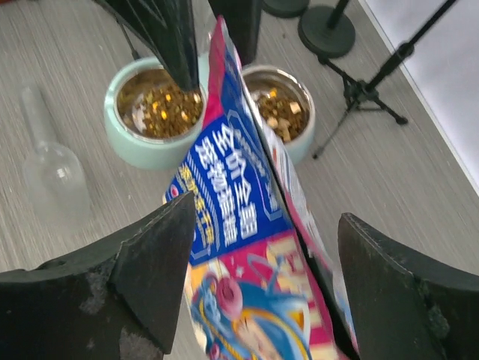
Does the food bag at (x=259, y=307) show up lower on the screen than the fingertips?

yes

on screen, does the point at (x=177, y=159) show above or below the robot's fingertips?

above

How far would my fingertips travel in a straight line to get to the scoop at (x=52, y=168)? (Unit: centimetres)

38cm

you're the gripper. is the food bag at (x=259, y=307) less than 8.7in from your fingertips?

yes

